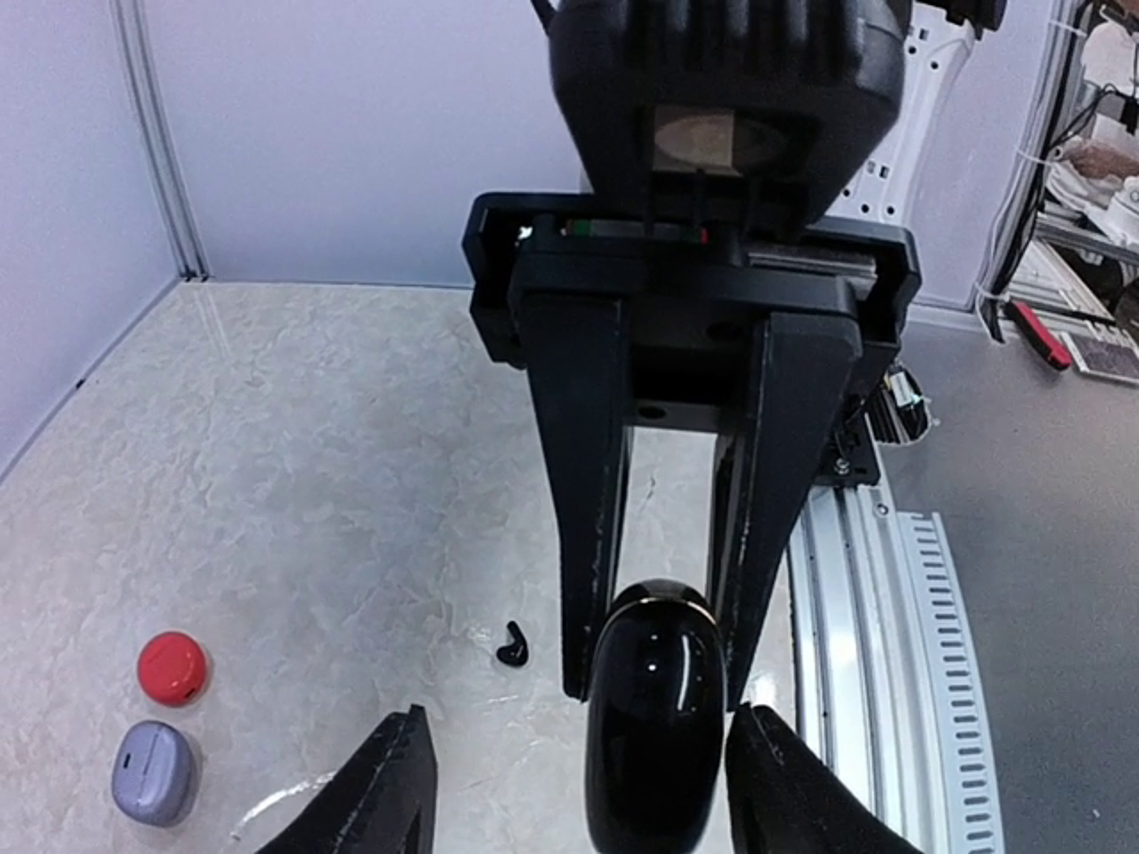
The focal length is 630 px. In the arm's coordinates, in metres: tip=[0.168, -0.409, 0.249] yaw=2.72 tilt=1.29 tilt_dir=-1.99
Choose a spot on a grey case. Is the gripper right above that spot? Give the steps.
Grey case: pixel (152, 781)
Spot straight below the gripper: (579, 739)
Gap right in the image: about -0.234 m
Gap up in the image: about 0.023 m, after correcting for the viewing angle (in raw pixels, the point is below the landing spot)
Image right, in the arm's axes = (cos(yaw), sin(yaw)) = (cos(2.72), sin(2.72)) = (-0.912, 0.409)
Image up, in the arm's axes = (-sin(yaw), cos(yaw)) = (-0.409, -0.912)
Move = gap right * image right + gap up * image up = -0.234 * (-0.912, 0.409) + 0.023 * (-0.409, -0.912) = (0.204, -0.117) m
Target = tip + move = (0.168, -0.409) + (0.204, -0.117) = (0.372, -0.526) m
Length of the move = sqrt(0.204^2 + (-0.117)^2) = 0.235 m
Lined up (within 0.02 m)? 0.235 >= 0.02, so no
